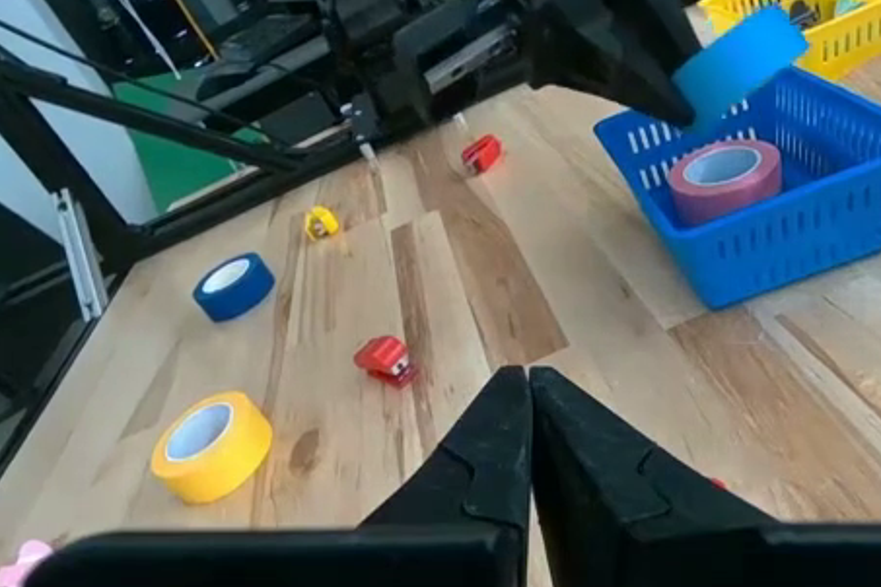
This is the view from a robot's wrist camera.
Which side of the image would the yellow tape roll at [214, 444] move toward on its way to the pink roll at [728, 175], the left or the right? right
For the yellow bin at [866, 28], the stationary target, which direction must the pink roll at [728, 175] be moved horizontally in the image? right
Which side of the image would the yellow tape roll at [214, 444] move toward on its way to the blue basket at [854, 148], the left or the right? right
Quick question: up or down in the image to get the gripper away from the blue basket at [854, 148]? down
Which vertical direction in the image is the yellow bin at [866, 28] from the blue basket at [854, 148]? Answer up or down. up
